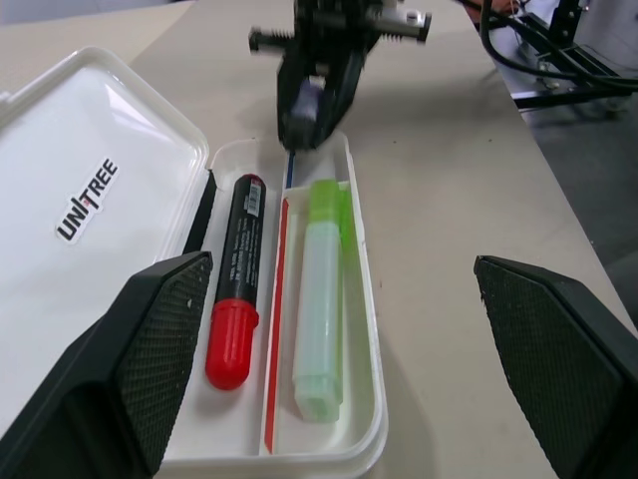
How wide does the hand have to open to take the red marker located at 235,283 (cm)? 1.9 centimeters
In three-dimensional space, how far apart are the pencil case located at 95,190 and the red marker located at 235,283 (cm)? 8.3 centimeters
